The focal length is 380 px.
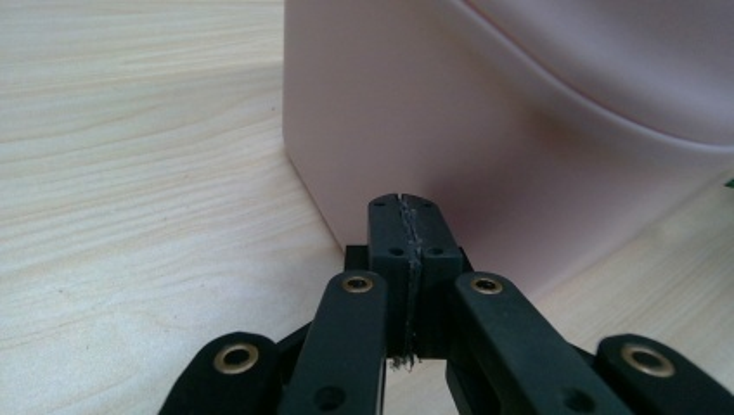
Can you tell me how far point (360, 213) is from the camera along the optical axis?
153 mm

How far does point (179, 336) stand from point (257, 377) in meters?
0.108

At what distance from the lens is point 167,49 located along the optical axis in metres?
0.252

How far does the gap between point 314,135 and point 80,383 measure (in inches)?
4.95

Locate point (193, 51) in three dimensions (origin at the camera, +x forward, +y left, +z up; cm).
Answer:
(25.6, 11.9, 10.8)

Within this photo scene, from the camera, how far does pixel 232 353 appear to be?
60mm

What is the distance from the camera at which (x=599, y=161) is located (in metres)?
0.064

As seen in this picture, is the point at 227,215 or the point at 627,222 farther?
the point at 227,215

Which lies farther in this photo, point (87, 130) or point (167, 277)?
point (87, 130)

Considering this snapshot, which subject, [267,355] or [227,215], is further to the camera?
[227,215]

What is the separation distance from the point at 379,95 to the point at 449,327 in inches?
2.34

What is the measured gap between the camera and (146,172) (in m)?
0.188

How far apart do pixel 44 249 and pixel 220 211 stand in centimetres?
7.0

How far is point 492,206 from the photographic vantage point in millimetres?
85

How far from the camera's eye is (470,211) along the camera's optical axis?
0.296 ft

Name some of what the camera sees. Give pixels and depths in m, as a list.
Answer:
- pink wall (483, 130): 0.077 m

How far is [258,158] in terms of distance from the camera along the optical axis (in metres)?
0.208

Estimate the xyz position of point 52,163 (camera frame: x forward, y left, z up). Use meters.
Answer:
(0.180, 0.152, 0.021)
